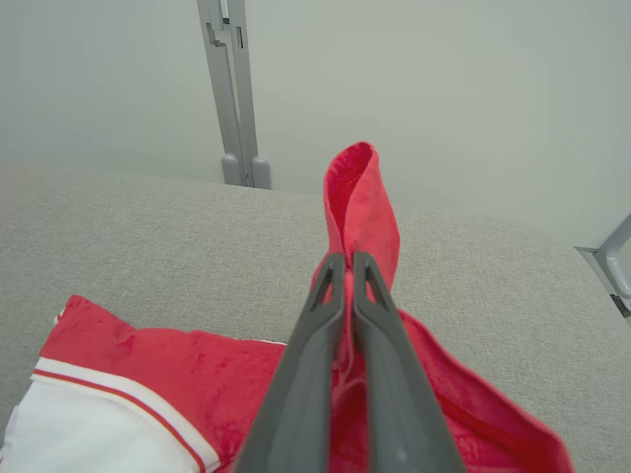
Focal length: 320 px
I want to know how far the surface at 83,177 is from the camera. (in mm)
=> 479 mm
When you look at this photo, can you tell me which of the two, the surface at 603,253 or the surface at 624,406, is positioned farther away from the camera that took it?
=> The surface at 603,253
Is the surface at 607,393 in excess of 540 mm from the lens? Yes or no?
=> No
Which is more close to camera, the surface at 428,164 or the surface at 202,301?
=> The surface at 202,301
Can you measure the surface at 607,393 to the surface at 83,177? (in mm)
=> 679 mm
Checking: how far is the surface at 225,194 from my camera right now? (in mm)
=> 475 mm
need distance the surface at 202,301 to the surface at 225,194
(in mm)
=> 199 mm
